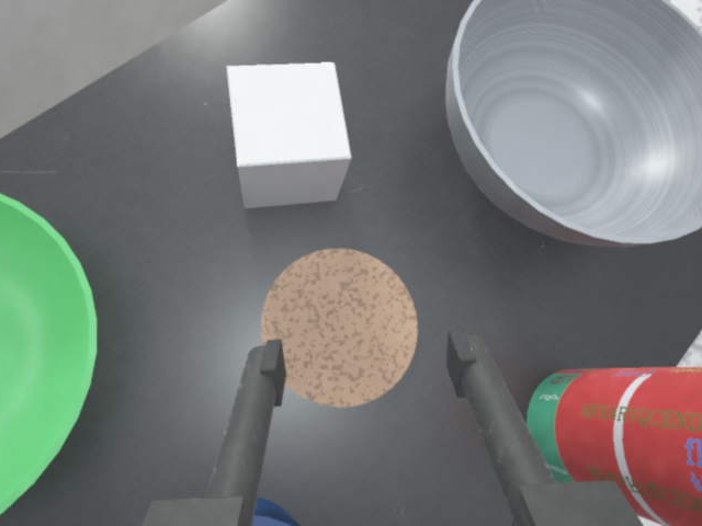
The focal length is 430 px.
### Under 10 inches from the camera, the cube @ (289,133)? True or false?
True.

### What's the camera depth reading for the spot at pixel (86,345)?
About 7.6 inches.

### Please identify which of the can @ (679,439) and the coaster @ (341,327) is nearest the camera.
The can.

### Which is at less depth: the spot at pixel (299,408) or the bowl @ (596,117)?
The spot at pixel (299,408).

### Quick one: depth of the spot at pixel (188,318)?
About 9.1 inches.

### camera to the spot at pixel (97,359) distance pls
About 8.6 inches.

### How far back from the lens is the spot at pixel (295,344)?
About 9.2 inches.

